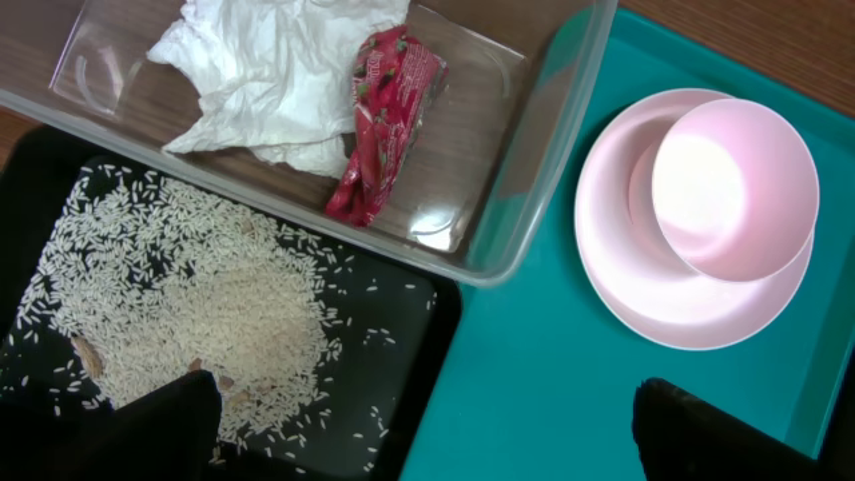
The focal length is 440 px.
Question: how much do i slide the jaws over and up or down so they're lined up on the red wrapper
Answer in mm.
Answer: left by 18 mm, up by 49 mm

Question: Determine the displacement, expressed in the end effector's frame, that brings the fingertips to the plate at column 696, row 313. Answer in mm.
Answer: right by 200 mm, down by 118 mm, forward by 196 mm

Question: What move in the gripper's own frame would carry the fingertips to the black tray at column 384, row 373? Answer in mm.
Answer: left by 31 mm, down by 141 mm, forward by 158 mm

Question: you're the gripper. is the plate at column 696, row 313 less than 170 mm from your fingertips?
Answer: no

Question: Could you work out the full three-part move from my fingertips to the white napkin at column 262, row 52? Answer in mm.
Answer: left by 100 mm, up by 60 mm, forward by 211 mm

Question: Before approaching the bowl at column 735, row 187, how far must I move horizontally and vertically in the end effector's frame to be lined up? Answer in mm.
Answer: right by 235 mm, down by 36 mm

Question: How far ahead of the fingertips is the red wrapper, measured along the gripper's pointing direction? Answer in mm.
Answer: 208 mm

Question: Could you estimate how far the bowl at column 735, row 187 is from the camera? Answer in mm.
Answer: 329 mm

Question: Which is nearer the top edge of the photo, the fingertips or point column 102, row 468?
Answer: the fingertips

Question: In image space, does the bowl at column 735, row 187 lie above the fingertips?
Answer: yes

